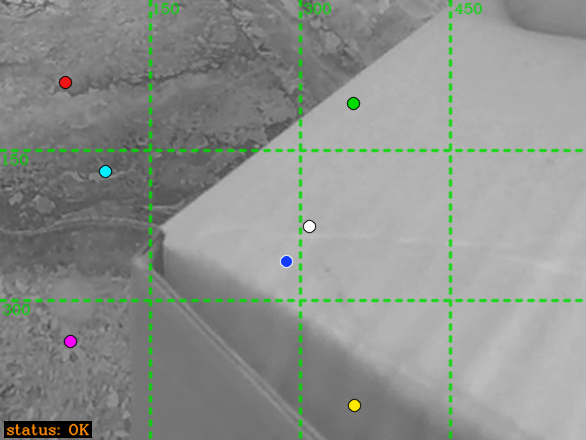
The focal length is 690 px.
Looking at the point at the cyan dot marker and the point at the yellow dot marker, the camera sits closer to the point at the yellow dot marker.
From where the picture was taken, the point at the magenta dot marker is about 15.4 cm away.
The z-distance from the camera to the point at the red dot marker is 20.1 cm.
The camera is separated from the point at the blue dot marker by 5.9 cm.
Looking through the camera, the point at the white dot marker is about 6.2 cm away.
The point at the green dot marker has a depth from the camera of 7.8 cm.
